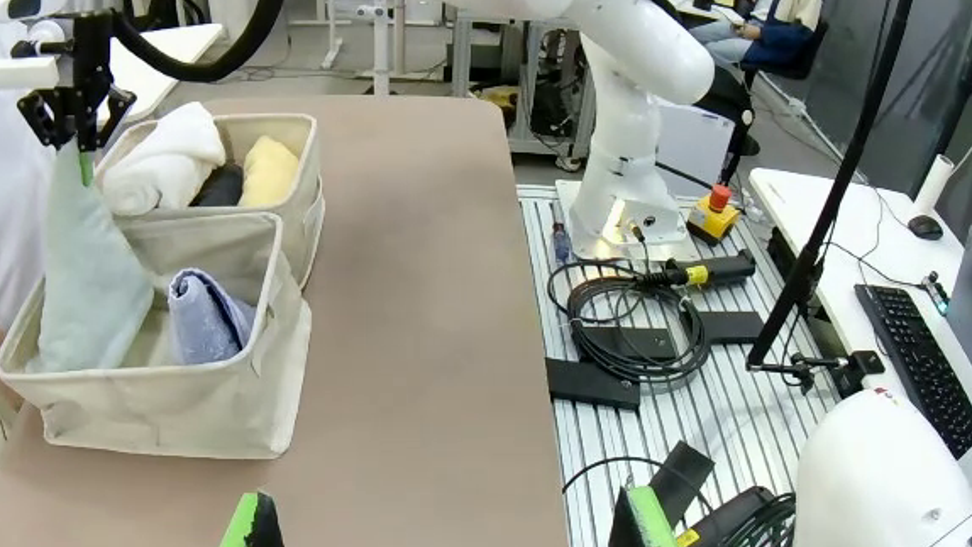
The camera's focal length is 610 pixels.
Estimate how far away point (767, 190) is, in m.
1.123
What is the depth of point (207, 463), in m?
0.567
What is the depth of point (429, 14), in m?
3.785
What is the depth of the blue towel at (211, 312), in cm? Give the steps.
Real span ≈ 7.3 cm
Edges: (208, 274), (216, 362)
Span in pixels = sqrt((216 - 208)^2 + (362 - 274)^2) = 88 px
Distance = focal length * real span / span in pixels = 610 * 7.3 / 88 = 50.6 cm
